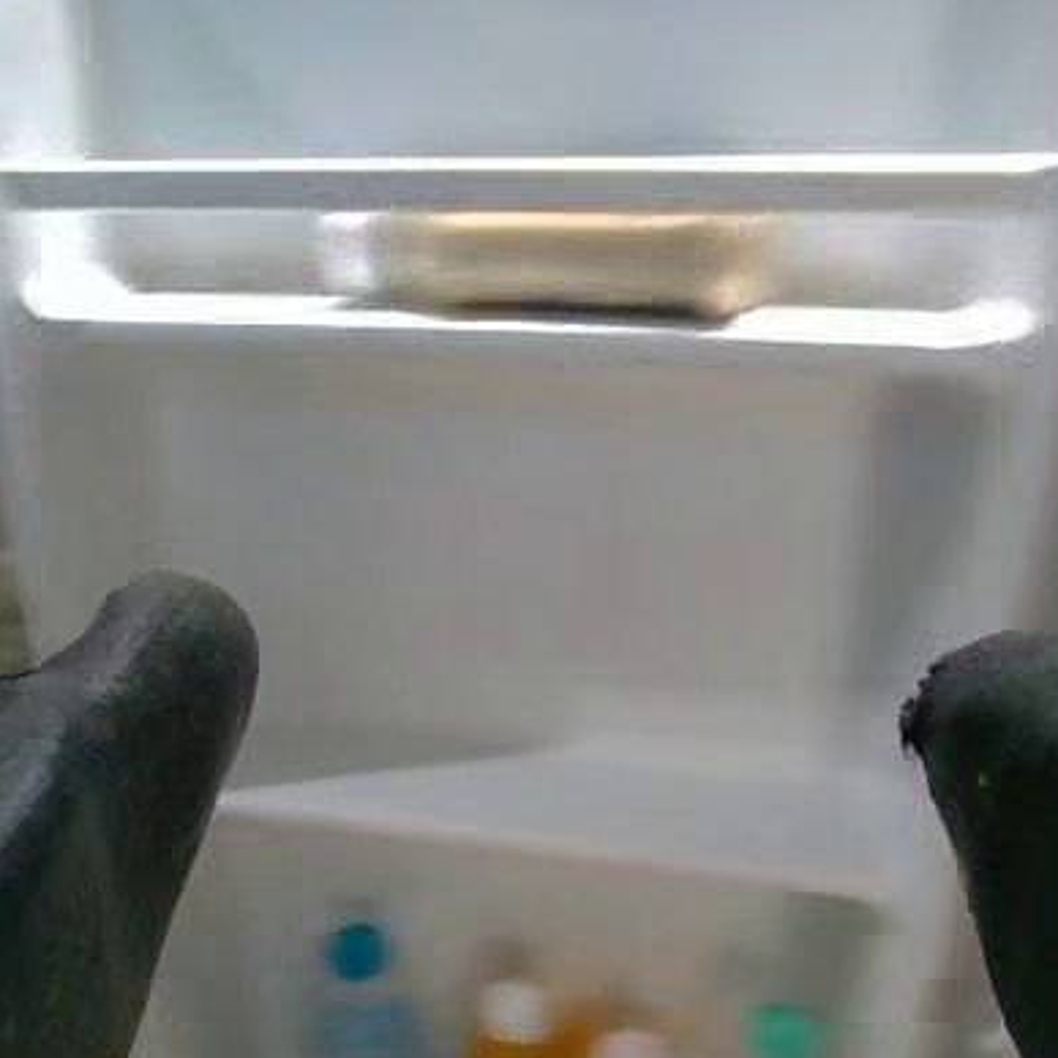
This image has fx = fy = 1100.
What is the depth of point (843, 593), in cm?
41.1
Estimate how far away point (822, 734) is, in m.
0.438
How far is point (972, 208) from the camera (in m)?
0.317
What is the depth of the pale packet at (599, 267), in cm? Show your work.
Real size ≈ 14.6 cm
Endpoints: (323, 267), (767, 267)
Size in the image = 767 − 323 = 444 px
Depth = focal length × real size / size in the image = 1100 × 14.6 / 444 = 36.2 cm
